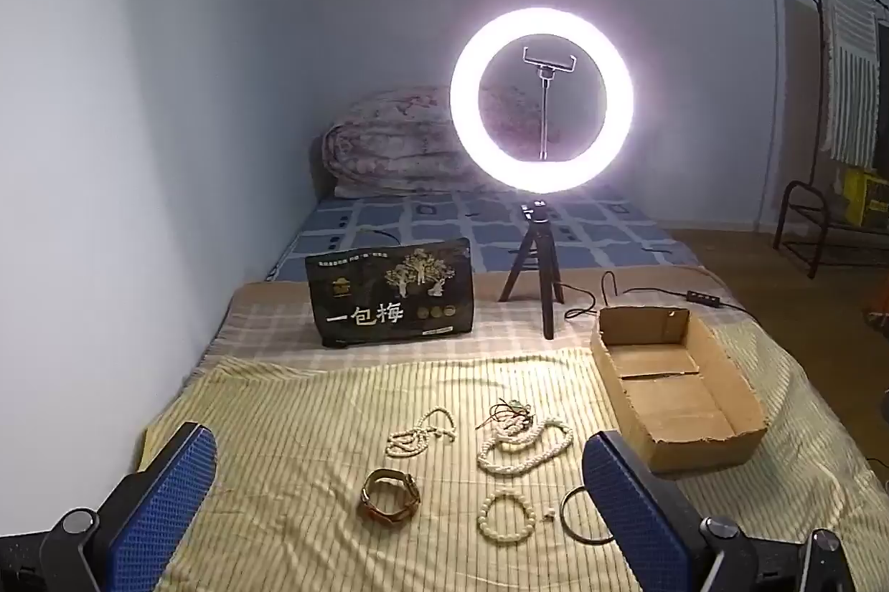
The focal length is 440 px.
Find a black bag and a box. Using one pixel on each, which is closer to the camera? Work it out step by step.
Black bag: at (383, 293), depth ≈ 63.8 cm
Box: at (689, 413), depth ≈ 45.5 cm
Depths: 45.5 < 63.8
Answer: box
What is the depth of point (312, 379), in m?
0.590
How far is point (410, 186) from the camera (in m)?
1.361
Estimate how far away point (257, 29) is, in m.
0.861
